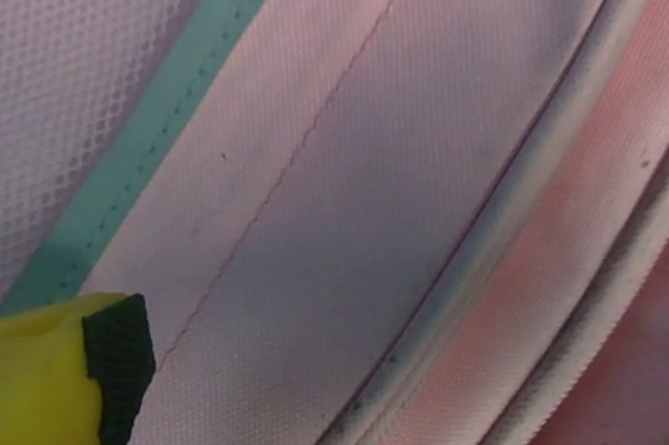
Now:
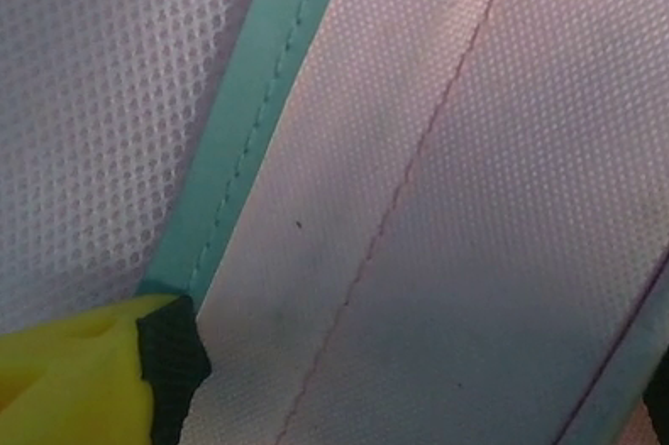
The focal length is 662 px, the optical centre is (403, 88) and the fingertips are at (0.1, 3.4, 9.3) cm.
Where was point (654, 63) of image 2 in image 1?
[497, 51]
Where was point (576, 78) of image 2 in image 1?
[444, 58]
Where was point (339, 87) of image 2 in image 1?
[272, 49]
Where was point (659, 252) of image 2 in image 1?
[488, 183]
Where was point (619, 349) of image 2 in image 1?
[456, 255]
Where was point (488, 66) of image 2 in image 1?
[385, 45]
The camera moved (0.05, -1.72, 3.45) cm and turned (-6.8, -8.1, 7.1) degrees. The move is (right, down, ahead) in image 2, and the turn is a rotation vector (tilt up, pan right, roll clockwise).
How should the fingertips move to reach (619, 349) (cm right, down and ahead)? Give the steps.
In image 1: (456, 255)
Lens distortion: small
Corrected for the turn = (456, 255) rotated by (6.8, 8.1, -7.1) degrees = (565, 163)
Parallax in y = 163 - 349 = -186 px
Pixels from centre = 163 - 88 = 75 px
Depth = (focal length * move down - pixels from centre * move ahead) / parallax = (662 * (-1.72) - 75 * 3.45) / (-186) = (-1138.64 - 258.75) / (-186) = -1397.39 / (-186) = 7.5 cm
Right of the camera = (x - centre x) * depth / focal length = (619 - 403) * 7.5 / 662 = 2.4 cm
Down from the camera = (y - centre y) * depth / focal length = (349 - 88) * 7.5 / 662 = 3.0 cm
Offset = (right, down, depth) - fingertips = (2.4, 3.0, 7.5) - (0.1, 3.4, 9.3) = (2.3, -0.4, -1.8) cm
Would closing now pinch that exact spot? maybe
